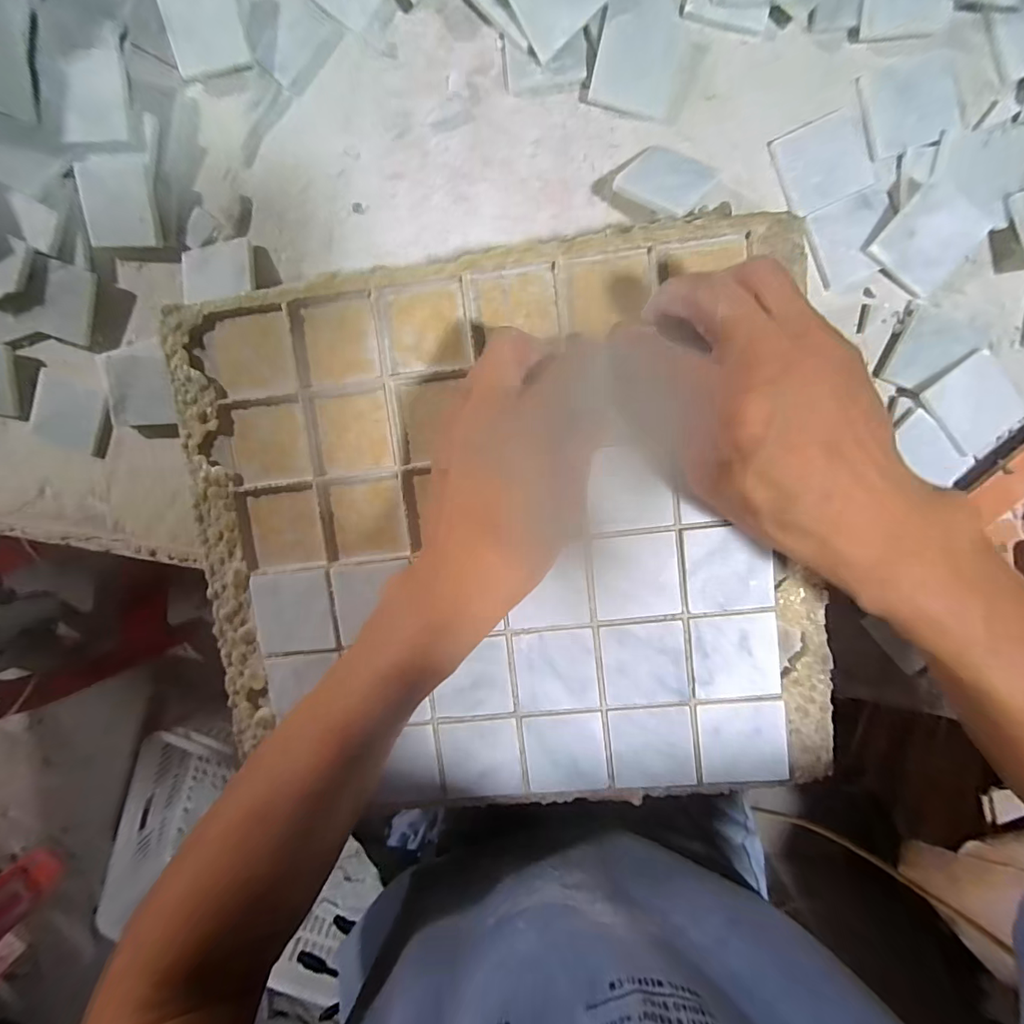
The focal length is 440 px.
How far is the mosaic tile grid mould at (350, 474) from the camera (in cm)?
25.4
